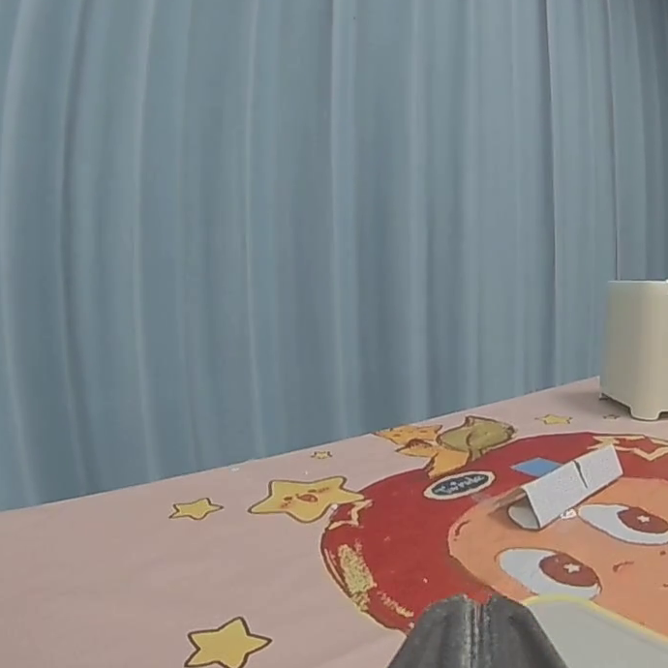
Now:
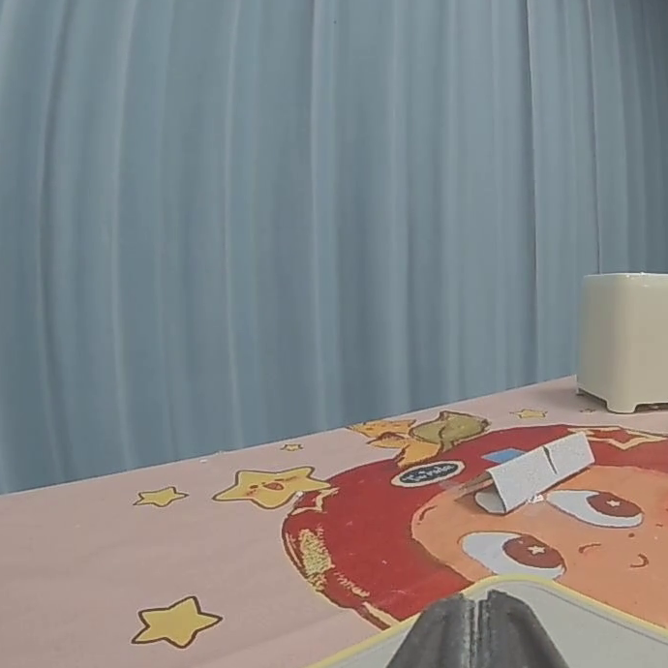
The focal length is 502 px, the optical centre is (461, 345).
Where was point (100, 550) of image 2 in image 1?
[141, 568]
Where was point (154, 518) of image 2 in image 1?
[192, 533]
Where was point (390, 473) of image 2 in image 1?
[422, 485]
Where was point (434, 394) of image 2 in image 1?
[453, 395]
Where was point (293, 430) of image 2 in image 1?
[318, 435]
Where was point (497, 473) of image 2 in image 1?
[530, 488]
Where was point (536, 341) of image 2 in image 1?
[554, 338]
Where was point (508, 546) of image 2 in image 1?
[545, 564]
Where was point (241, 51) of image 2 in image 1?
[261, 49]
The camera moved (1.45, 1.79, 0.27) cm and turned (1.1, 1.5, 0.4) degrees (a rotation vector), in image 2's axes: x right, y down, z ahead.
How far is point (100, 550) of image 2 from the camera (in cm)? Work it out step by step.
In image 1: (141, 568)
Lens distortion: too large to triangulate
Estimated depth: about 23.0 cm
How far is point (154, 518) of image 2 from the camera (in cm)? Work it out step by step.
In image 1: (192, 533)
Lens distortion: too large to triangulate
Estimated depth: about 27.6 cm
